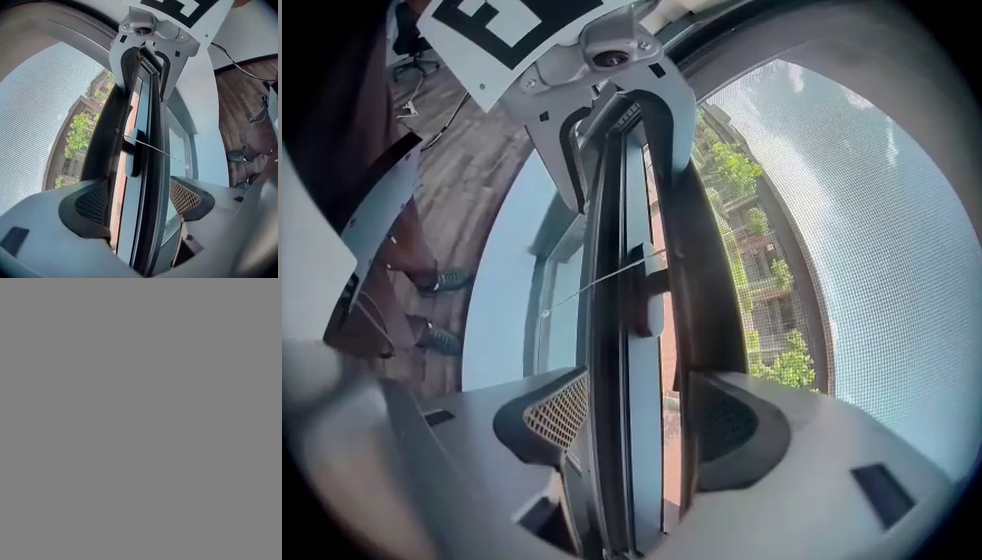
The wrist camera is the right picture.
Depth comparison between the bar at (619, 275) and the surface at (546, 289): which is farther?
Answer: The surface at (546, 289) is further away.
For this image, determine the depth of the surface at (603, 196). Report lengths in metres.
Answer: Roughly 0.248 metres.
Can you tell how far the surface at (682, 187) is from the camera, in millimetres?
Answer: It's 140 millimetres away.
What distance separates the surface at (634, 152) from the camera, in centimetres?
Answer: 30.2 centimetres from the camera.
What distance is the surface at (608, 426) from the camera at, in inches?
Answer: I'd estimate 5.7 inches.
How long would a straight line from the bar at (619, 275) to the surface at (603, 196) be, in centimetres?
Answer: Around 13.9 centimetres, point to point.
